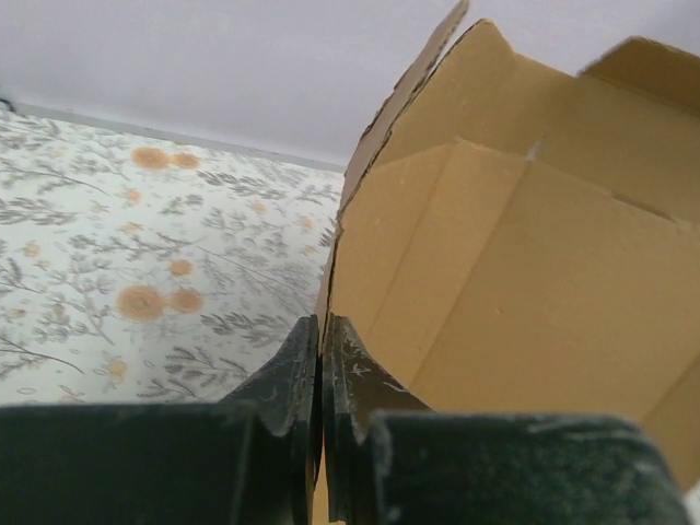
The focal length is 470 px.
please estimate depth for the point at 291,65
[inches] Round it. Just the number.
22
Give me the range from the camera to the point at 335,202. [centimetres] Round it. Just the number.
61
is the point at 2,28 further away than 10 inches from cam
Yes
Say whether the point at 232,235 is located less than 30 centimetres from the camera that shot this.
No
